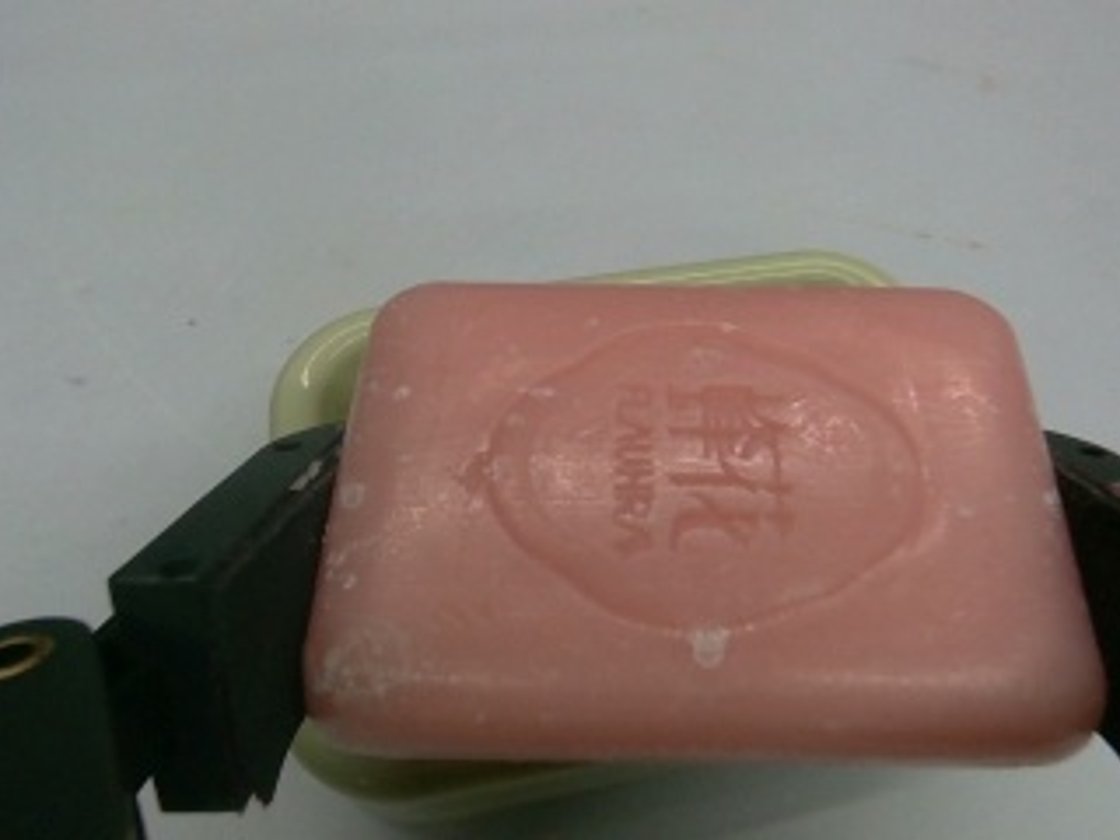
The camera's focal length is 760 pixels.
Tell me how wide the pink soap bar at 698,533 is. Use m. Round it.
0.05
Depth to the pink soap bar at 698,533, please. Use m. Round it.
0.07
